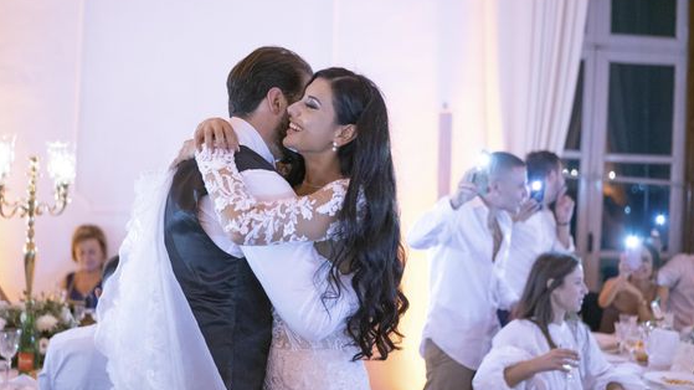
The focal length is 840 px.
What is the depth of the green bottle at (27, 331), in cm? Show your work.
Edge pixels: (30, 298), (25, 373)
True size ~ 31.2 cm
Size in the image = sqrt((30 - 25)**2 + (373 - 298)**2) = 75 px
Distance = focal length * true size / size in the image = 840 * 31.2 / 75 = 349.4 cm
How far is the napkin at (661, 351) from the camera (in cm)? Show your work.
Edge pixels: (662, 328), (662, 370)
True size ~ 19.4 cm
Size in the image = 370 - 328 = 42 px
Distance = focal length * true size / size in the image = 840 * 19.4 / 42 = 388.0 cm
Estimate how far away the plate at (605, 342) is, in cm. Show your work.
Edge pixels: (591, 333), (618, 347)
True size ~ 15.8 cm
Size in the image = sqrt((618 - 591)**2 + (347 - 333)**2) = 30 px
Distance = focal length * true size / size in the image = 840 * 15.8 / 30 = 442.4 cm
